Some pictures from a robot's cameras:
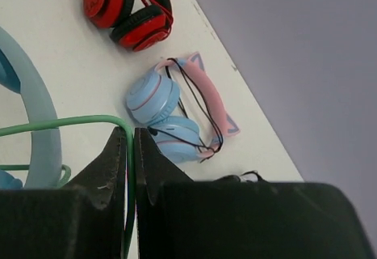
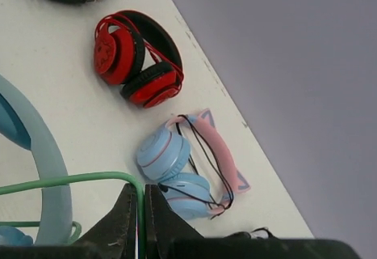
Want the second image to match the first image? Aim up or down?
down

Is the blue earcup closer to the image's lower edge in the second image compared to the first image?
yes

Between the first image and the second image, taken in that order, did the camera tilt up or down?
up

